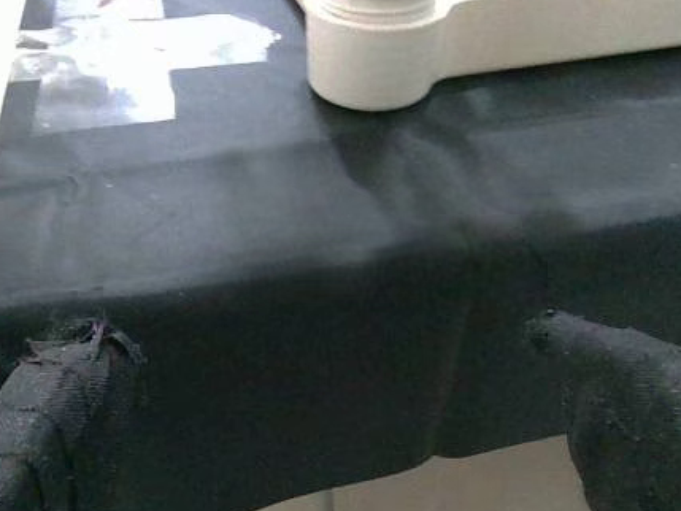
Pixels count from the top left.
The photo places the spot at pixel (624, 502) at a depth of 3.2 in.
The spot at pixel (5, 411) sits 2.7 in from the camera.
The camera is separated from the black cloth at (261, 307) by 7.4 in.
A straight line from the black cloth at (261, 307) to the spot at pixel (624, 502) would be 4.9 in long.
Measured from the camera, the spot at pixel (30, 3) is 12.3 in away.
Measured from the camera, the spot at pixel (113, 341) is 3.4 in away.
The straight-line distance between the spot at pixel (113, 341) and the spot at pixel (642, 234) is 6.7 in.
